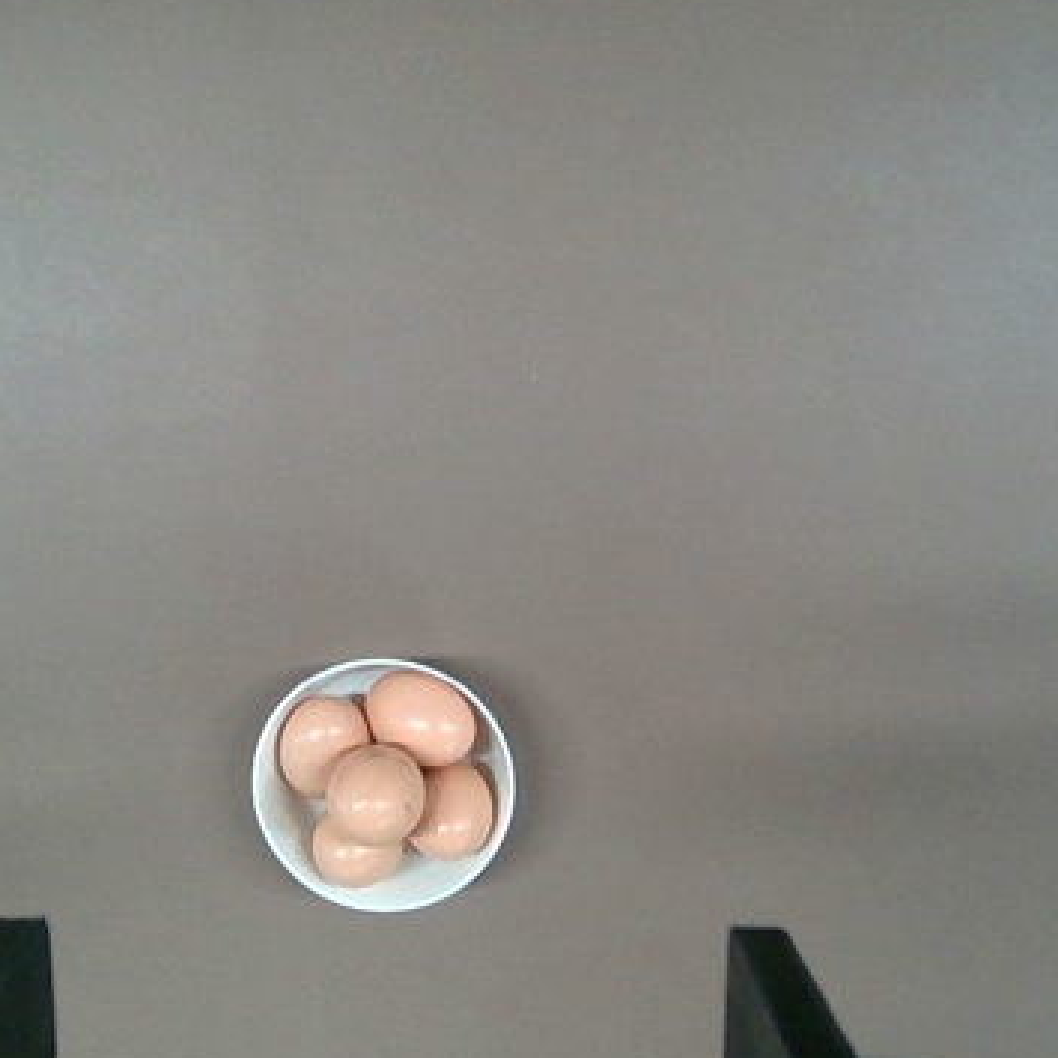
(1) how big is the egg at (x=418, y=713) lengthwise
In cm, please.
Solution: about 5.2cm
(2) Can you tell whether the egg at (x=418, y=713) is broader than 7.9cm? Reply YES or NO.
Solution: NO
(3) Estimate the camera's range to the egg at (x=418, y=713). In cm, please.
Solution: about 51.0cm
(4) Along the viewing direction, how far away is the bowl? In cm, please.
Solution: about 53.1cm
